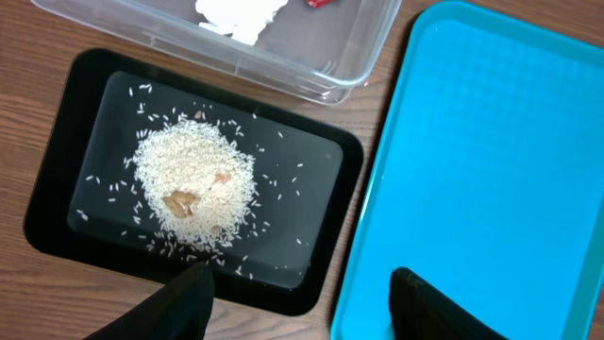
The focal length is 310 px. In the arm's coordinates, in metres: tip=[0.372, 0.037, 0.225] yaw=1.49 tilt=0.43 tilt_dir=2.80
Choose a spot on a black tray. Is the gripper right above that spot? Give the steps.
Black tray: at (99, 122)
Where the gripper would land: (276, 194)
Offset right in the image ≈ -0.172 m
Offset up in the image ≈ 0.071 m
Image right, in the arm's axes = (cos(yaw), sin(yaw)) = (cos(1.49), sin(1.49)) = (0.081, 0.997)
Image up, in the arm's axes = (-sin(yaw), cos(yaw)) = (-0.997, 0.081)
Move = offset right · image right + offset up · image up = -0.172 · (0.081, 0.997) + 0.071 · (-0.997, 0.081) = (-0.085, -0.166) m
Goal = tip + move = (0.372, 0.037) + (-0.085, -0.166) = (0.287, -0.129) m
Distance to move = √((-0.085)² + (-0.166)²) = 0.186 m
Lined up (within 0.02 m)? 0.186 ≥ 0.02, so no
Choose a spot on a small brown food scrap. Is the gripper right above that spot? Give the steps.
Small brown food scrap: at (179, 201)
Where the gripper would land: (276, 194)
Offset right in the image ≈ -0.097 m
Offset up in the image ≈ -0.006 m
Image right, in the arm's axes = (cos(yaw), sin(yaw)) = (cos(1.49), sin(1.49)) = (0.081, 0.997)
Image up, in the arm's axes = (-sin(yaw), cos(yaw)) = (-0.997, 0.081)
Move = offset right · image right + offset up · image up = -0.097 · (0.081, 0.997) + (-0.006) · (-0.997, 0.081) = (-0.002, -0.097) m
Goal = tip + move = (0.372, 0.037) + (-0.002, -0.097) = (0.370, -0.060) m
Distance to move = √((-0.002)² + (-0.097)²) = 0.097 m
Lined up (within 0.02 m)? 0.097 ≥ 0.02, so no
